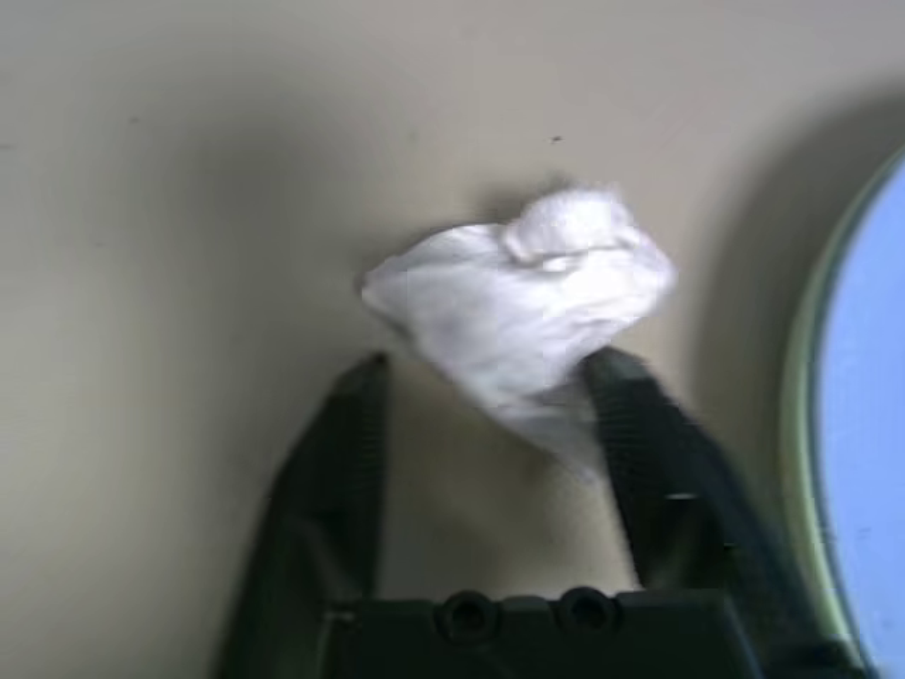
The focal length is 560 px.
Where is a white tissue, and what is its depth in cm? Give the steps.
Position in the image: (504, 304)
Opposite edges: (465, 391), (627, 211)
Size in pixels = √((627 - 465)² + (391 - 211)²) = 242 px
Actual size ≈ 5.0 cm
Distance from the camera = focal length × actual size / size in pixels = 560 × 5.0 / 242 = 11.6 cm
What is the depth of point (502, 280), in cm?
10.7
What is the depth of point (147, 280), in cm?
12.9
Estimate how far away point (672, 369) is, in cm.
14.1
